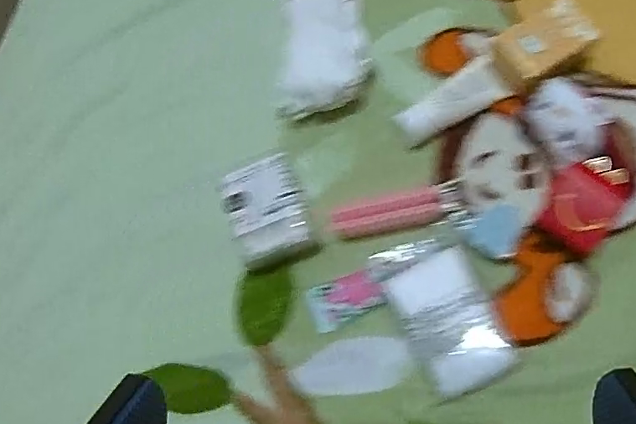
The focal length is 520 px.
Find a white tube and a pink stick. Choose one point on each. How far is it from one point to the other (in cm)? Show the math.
White tube: at (448, 102), depth: about 39.9 cm
Pink stick: at (385, 218), depth: about 38.4 cm
Gap across the image: about 10.5 cm
Depth gap = 39.9 - 38.4 = 1.5 cm
Straight-line distance = sqrt(gap across the image^2 + depth gap^2) = sqrt(10.5^2 + 1.5^2) = 10.6 cm
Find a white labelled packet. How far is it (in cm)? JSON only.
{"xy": [265, 211], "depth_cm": 37.6}
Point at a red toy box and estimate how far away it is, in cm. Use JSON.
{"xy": [587, 202], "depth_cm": 34.8}
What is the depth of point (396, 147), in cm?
41.2
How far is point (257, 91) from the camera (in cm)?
43.7
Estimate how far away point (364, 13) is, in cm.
45.2
